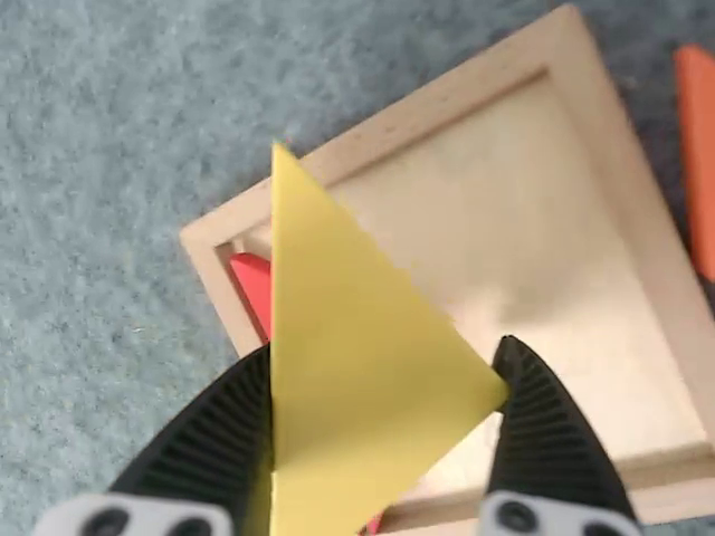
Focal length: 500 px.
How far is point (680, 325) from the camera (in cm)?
11.6
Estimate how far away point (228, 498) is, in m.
0.080
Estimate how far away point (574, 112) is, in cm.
11.2
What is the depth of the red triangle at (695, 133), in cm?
10.5
